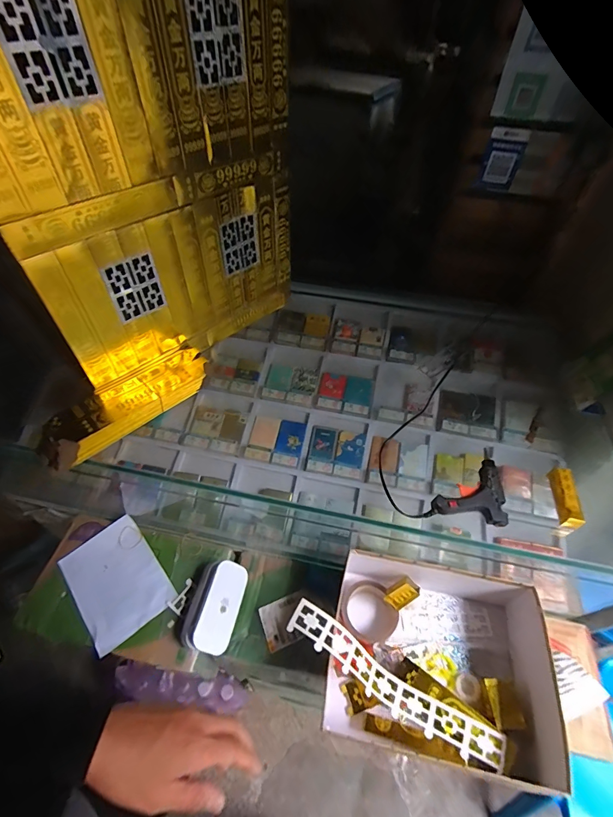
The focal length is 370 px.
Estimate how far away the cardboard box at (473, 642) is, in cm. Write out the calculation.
Opposite edges: (327, 671), (565, 724)
Actual size ≈ 39.3 cm
Size in pixels = √((565 - 327)² + (724 - 671)²) = 244 px
Distance from the camera = focal length × actual size / size in pixels = 370 × 39.3 / 244 = 59.6 cm
